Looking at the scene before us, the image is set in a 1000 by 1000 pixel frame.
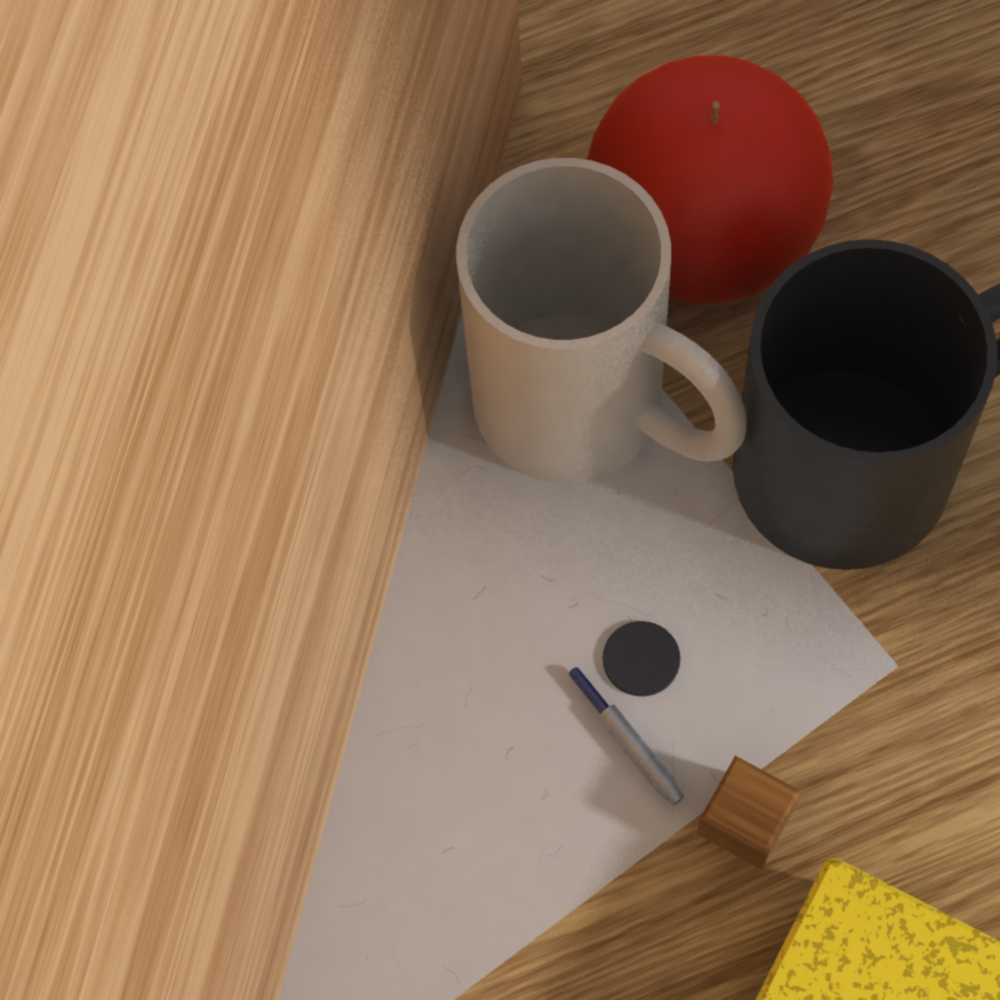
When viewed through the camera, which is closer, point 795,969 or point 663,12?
point 795,969

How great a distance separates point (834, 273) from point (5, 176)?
42.3 cm

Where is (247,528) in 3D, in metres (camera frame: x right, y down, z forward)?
(-0.060, 0.007, 0.553)

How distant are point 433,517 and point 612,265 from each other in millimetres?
105

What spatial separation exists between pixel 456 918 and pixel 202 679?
0.744 feet

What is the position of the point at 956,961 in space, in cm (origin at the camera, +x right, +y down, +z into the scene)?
(13.6, 13.7, 69.1)

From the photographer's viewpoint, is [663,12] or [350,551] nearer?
[350,551]

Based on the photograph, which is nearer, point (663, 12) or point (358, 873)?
point (358, 873)

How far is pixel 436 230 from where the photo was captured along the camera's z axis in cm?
73.1

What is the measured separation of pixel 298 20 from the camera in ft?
1.646

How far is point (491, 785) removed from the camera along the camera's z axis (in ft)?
2.475

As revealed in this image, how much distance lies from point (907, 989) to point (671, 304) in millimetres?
257

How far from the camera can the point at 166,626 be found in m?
0.496

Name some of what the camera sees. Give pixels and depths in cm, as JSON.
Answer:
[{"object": "plug", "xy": [630, 741], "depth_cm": 75.1}, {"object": "mug", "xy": [572, 284], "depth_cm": 79.0}]

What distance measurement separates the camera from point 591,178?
0.720m

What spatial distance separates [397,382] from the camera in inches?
28.23

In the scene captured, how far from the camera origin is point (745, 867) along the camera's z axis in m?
0.742

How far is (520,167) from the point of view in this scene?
71.6 cm
